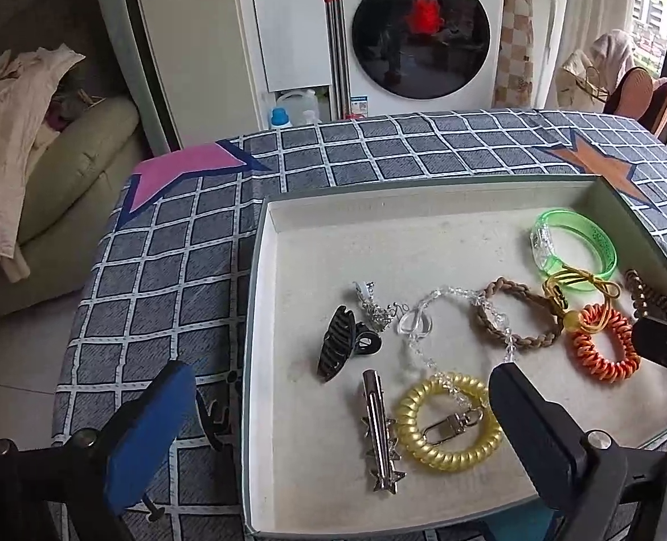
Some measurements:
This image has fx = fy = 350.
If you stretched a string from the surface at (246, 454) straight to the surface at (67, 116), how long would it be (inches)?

Roughly 40.1 in

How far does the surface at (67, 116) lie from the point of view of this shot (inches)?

Roughly 27.1 in

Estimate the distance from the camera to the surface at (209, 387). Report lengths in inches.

Roughly 7.5 in

